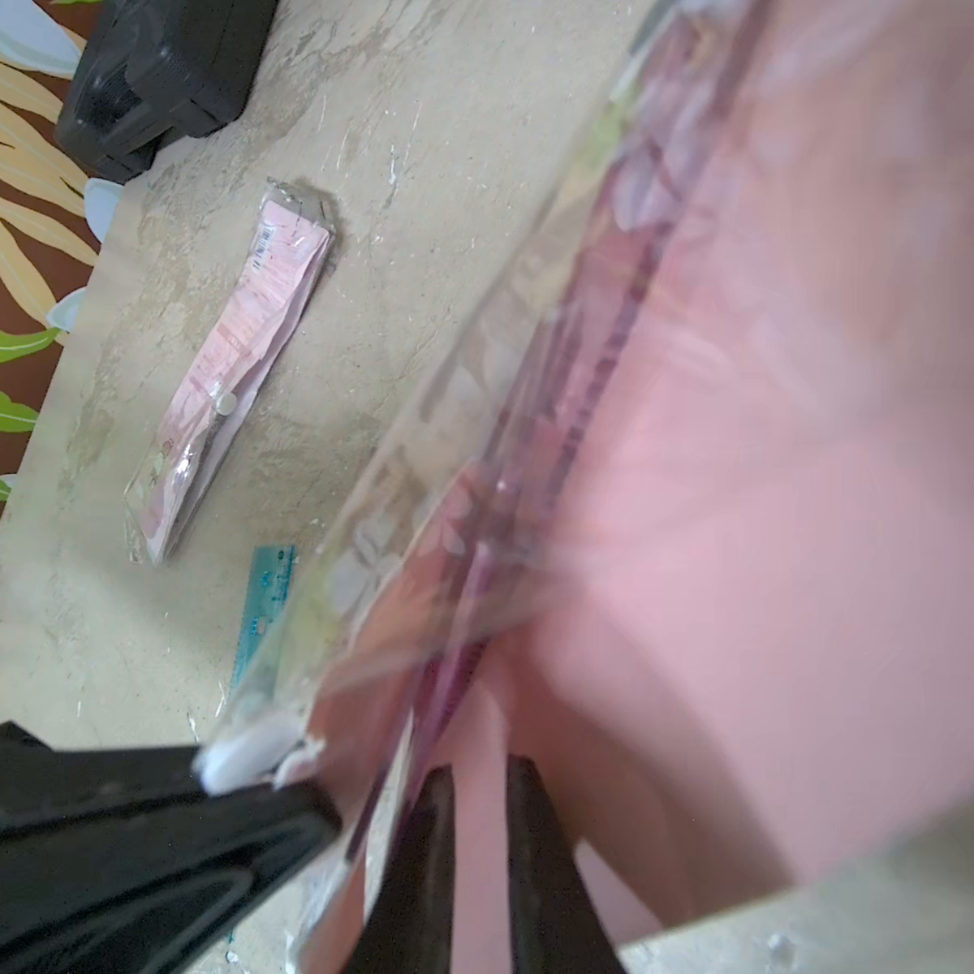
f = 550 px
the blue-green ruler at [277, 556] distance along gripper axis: 17.1 centimeters
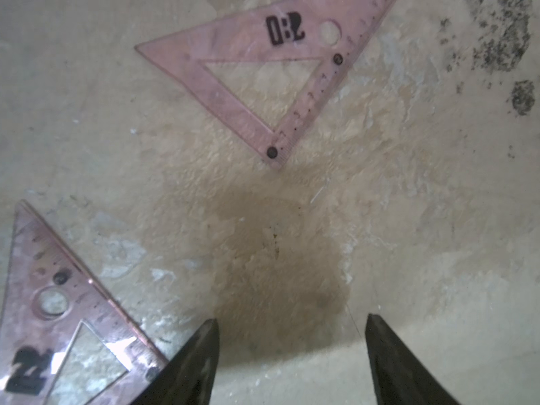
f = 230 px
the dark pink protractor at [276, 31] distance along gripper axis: 5.3 centimeters
